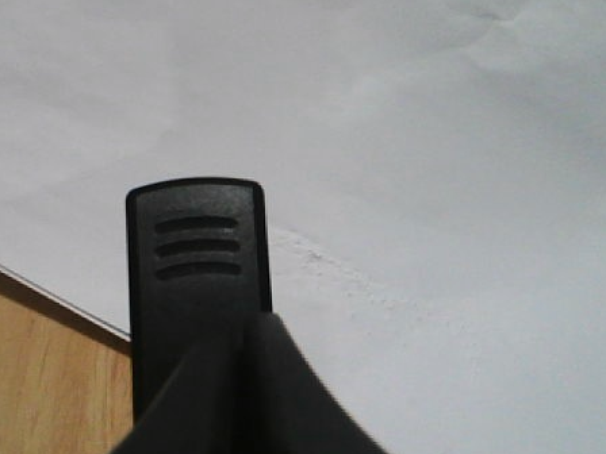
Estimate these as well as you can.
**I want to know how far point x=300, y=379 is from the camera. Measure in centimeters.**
9.3 centimeters

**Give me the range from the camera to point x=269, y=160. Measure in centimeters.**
26.0 centimeters

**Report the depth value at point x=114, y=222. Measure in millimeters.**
239 millimeters

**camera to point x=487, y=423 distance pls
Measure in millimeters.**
222 millimeters

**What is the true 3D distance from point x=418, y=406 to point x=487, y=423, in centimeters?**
2.2 centimeters

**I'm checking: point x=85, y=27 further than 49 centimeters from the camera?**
no

